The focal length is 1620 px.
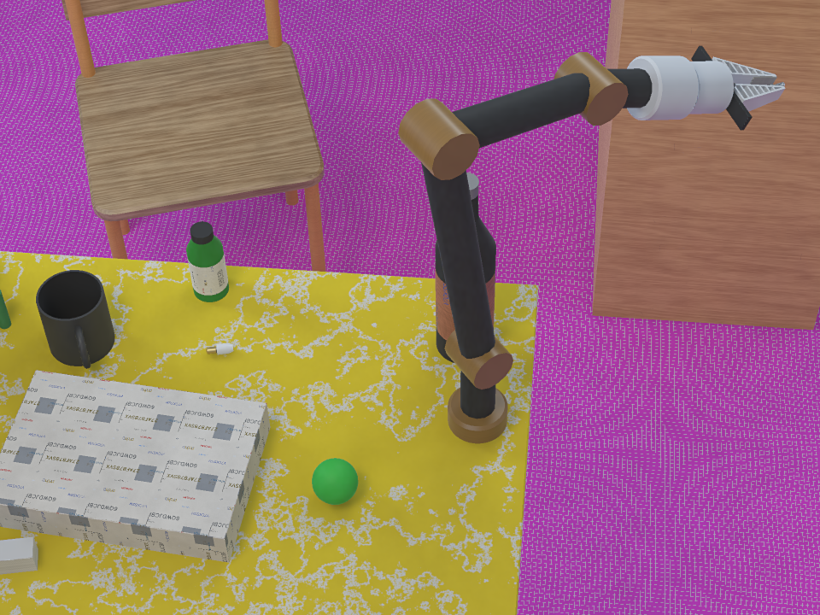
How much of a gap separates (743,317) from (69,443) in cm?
177.0

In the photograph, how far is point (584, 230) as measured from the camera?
357.4cm

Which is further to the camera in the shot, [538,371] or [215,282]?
[538,371]

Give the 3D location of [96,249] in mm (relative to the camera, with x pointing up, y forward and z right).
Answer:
(127, 3563, -687)

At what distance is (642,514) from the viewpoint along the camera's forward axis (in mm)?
3090

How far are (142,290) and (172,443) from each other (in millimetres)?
310

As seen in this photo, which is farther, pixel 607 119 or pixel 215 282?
pixel 215 282

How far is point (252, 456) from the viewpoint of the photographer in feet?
6.522

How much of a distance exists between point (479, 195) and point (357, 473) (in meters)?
1.708

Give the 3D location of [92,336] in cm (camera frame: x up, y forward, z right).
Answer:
(-3.8, 210.7, -41.2)

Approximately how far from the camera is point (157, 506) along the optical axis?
6.334 ft

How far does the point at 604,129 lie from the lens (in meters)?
3.400

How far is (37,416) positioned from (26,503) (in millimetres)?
130

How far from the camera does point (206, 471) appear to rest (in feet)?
6.440

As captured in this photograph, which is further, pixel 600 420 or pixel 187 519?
pixel 600 420

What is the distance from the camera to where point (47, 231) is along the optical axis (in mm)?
3603

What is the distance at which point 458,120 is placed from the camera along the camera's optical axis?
5.368ft
